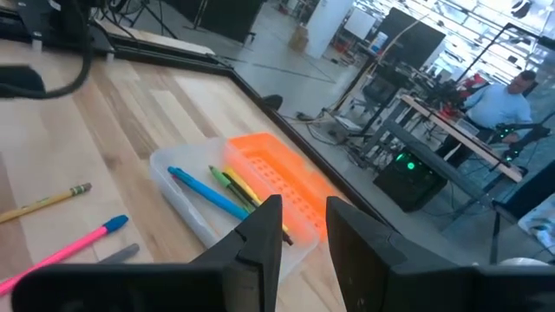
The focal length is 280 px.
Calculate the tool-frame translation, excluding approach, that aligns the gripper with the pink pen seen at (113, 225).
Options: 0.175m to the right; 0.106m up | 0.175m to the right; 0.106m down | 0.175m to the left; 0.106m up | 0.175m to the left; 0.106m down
0.175m to the left; 0.106m down
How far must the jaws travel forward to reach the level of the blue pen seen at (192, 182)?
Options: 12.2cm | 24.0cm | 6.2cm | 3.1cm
24.0cm
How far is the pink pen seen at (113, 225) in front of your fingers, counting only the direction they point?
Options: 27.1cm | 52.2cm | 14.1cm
14.1cm
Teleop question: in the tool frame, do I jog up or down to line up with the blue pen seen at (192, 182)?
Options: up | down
down
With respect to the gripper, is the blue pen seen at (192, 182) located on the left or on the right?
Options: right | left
left
